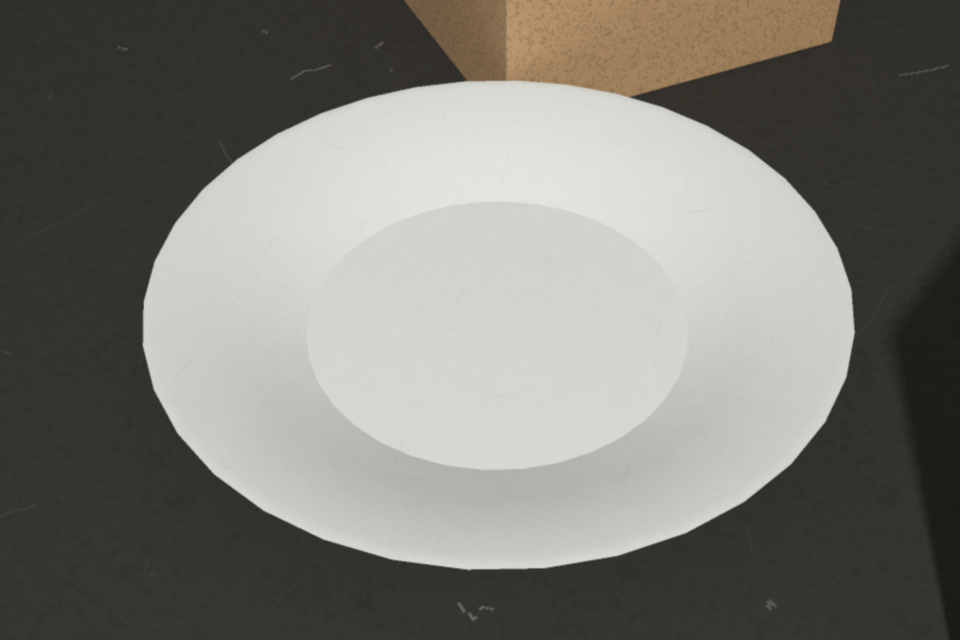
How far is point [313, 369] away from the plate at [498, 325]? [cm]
Around 4.7cm.
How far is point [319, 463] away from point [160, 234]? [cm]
Around 10.6cm.
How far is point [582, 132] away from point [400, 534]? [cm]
Around 14.5cm.
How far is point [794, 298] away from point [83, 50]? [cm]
Around 24.9cm.
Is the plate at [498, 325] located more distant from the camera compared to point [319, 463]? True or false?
True.
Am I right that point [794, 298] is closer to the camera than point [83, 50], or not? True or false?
True.
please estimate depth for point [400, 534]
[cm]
Around 24.0cm.
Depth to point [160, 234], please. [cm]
Around 33.4cm.
